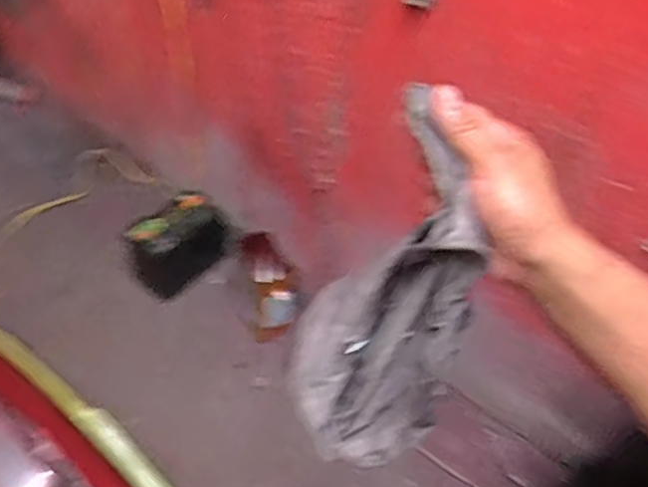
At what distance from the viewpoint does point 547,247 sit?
38.9cm

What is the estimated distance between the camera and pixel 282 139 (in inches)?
56.44

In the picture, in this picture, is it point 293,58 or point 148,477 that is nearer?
point 148,477

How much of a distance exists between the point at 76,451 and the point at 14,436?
0.934 ft

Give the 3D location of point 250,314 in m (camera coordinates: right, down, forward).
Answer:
(-0.207, 0.198, 1.765)

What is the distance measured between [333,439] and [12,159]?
7.233 ft

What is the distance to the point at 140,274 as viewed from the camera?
1.843 m

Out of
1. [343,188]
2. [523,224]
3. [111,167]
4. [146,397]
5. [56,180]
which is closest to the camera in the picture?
[523,224]

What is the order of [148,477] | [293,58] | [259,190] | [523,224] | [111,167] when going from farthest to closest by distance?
[111,167], [259,190], [293,58], [148,477], [523,224]

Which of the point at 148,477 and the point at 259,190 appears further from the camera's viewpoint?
the point at 259,190

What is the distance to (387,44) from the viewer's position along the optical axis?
116.5 centimetres

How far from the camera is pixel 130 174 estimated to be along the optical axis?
6.805 ft

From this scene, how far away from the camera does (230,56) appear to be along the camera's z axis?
1375 mm

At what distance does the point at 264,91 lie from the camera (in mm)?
1374

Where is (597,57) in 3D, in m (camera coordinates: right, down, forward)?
(0.412, -0.280, 0.948)

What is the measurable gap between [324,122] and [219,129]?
0.339 m

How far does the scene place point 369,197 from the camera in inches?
54.92

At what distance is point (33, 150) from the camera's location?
233.1 cm

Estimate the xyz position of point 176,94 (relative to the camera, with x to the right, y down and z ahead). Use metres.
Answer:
(-0.368, -0.373, 1.575)

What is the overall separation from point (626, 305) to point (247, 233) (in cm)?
137.2

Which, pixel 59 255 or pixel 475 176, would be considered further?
pixel 59 255

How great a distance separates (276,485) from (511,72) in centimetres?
103.6

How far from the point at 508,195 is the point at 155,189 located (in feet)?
5.986
